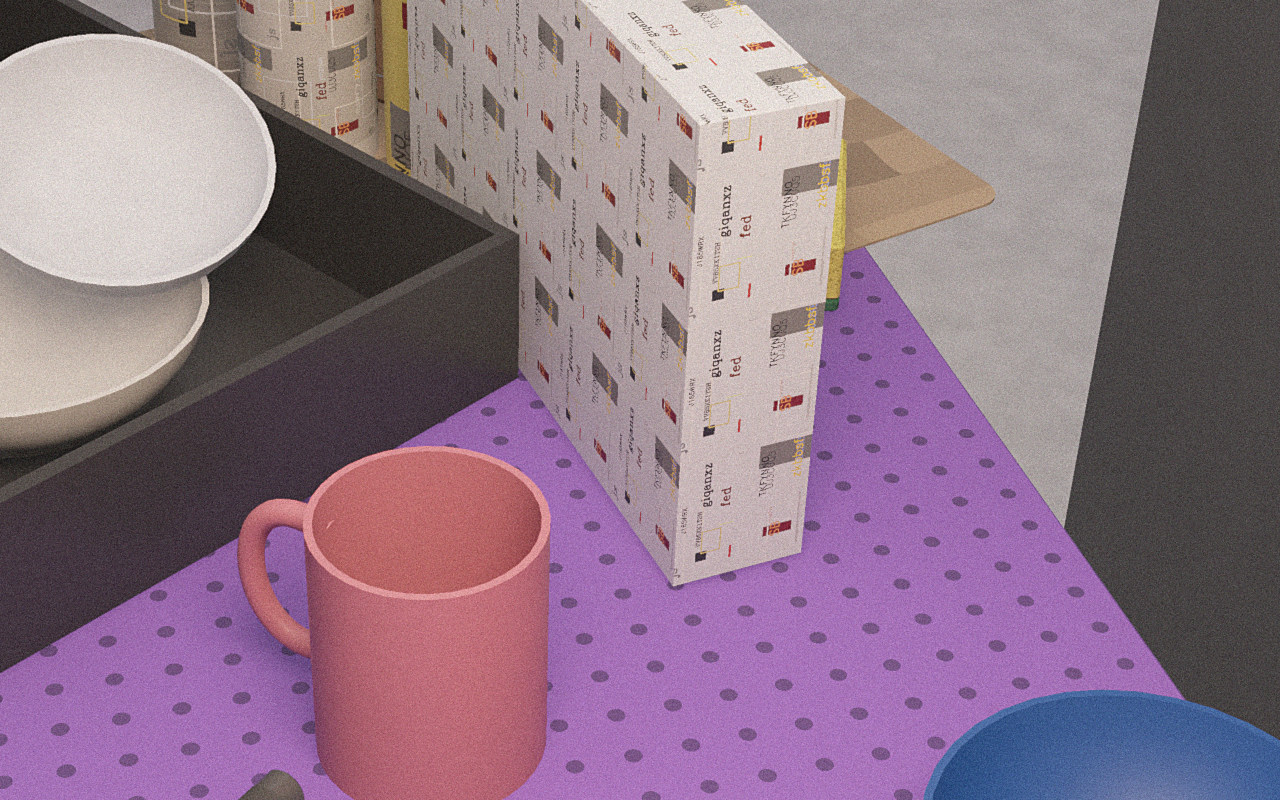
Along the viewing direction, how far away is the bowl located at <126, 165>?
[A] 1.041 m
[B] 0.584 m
A
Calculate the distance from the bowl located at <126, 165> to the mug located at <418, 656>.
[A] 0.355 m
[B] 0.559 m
A
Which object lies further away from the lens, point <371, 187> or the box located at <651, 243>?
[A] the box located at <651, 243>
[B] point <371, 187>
B
